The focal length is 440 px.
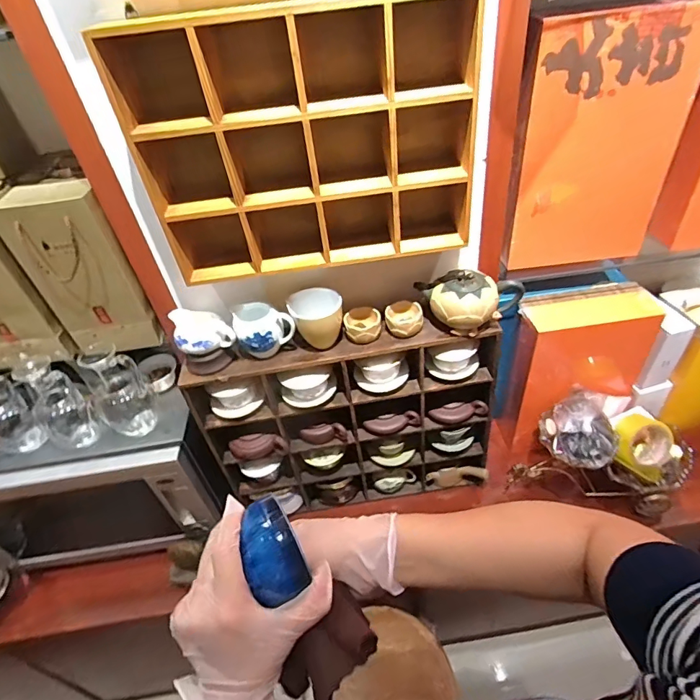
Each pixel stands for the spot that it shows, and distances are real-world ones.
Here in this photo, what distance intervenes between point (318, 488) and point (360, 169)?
2.144 ft

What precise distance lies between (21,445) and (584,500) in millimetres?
1078

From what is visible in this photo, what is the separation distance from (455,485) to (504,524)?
60.5 centimetres

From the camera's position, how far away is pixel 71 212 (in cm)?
58.1

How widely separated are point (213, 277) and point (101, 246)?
0.547 feet

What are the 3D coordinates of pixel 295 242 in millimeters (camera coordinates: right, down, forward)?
(-77, -157, 632)

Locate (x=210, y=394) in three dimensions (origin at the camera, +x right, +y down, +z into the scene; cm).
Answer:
(-23.0, 7.1, 74.2)

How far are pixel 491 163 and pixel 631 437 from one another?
682 millimetres

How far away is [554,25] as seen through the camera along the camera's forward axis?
53.6 cm

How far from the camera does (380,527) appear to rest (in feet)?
1.307

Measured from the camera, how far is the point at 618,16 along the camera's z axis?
0.534 meters

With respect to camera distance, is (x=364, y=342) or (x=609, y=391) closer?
(x=364, y=342)

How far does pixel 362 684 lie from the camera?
89.1 centimetres

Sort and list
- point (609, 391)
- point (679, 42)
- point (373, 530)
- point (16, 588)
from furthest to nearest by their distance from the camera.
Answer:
1. point (16, 588)
2. point (609, 391)
3. point (679, 42)
4. point (373, 530)

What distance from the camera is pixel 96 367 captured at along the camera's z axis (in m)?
0.723

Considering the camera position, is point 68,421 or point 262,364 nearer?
point 262,364

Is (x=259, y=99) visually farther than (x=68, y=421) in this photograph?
No

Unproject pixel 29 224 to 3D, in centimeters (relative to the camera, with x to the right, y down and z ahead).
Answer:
(-42.5, -16.8, 59.0)

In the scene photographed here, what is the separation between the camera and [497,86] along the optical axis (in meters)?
0.547

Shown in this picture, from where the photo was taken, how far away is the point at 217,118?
47.6 cm

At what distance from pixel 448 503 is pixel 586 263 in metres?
0.589

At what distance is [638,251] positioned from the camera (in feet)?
2.549

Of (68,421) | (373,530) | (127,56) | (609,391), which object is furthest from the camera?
(609,391)
